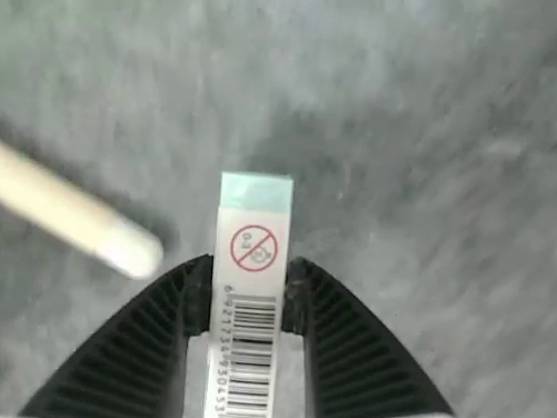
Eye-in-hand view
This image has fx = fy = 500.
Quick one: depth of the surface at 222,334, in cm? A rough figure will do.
12
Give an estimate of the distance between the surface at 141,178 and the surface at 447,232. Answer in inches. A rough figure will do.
3
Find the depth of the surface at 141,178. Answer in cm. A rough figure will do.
13
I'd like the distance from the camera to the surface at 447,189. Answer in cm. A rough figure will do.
13
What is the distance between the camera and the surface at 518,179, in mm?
132
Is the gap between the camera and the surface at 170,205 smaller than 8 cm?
no
